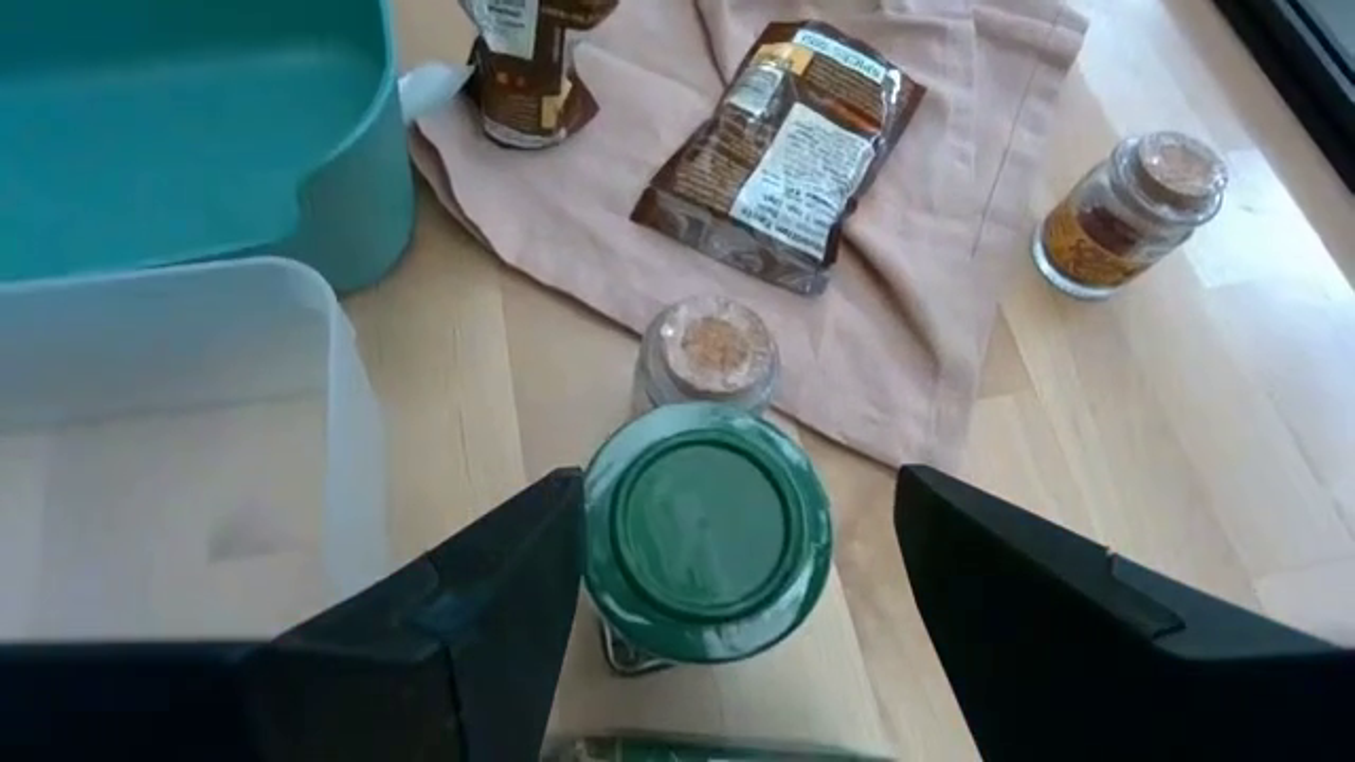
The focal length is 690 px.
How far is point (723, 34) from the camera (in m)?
0.299
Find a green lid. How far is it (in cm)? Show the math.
Pixel: (708, 500)
Endpoints: (708, 403), (708, 661)
Span in pixels = 661 - 403 = 258 px
Physical span ≈ 4.4 cm
Depth = focal length · physical span / span in pixels = 690 · 4.4 / 258 = 11.8 cm
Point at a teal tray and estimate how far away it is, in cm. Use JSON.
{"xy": [204, 128], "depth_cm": 26.0}
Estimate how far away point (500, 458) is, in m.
0.228
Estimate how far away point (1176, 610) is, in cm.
6.0
